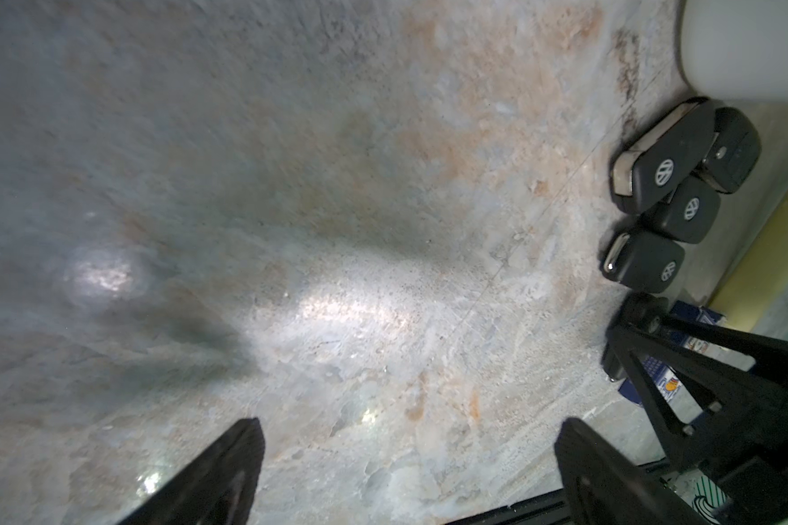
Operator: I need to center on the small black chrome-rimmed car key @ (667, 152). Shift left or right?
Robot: right
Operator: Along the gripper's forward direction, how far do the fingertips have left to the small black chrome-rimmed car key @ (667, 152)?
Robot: 0.092 m
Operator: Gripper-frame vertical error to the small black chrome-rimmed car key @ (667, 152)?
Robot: 0.066 m up
